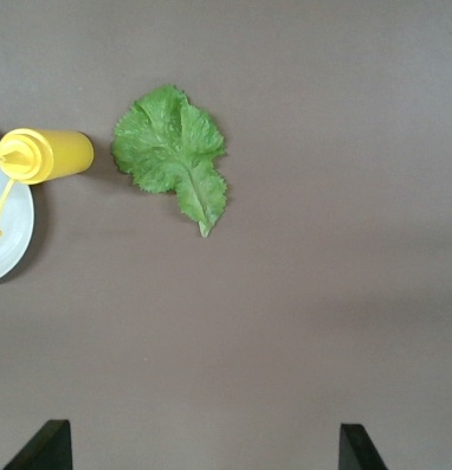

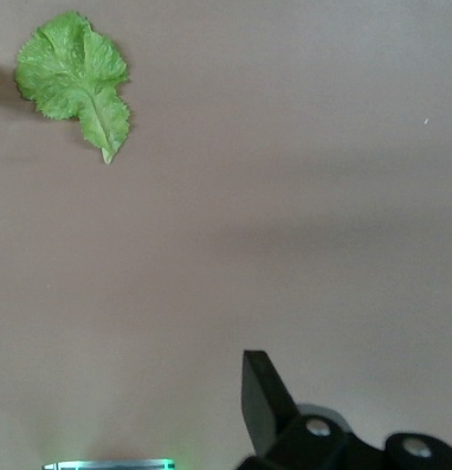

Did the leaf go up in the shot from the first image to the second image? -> yes
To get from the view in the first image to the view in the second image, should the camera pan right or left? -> right
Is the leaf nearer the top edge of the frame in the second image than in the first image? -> yes
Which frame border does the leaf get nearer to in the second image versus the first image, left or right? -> left
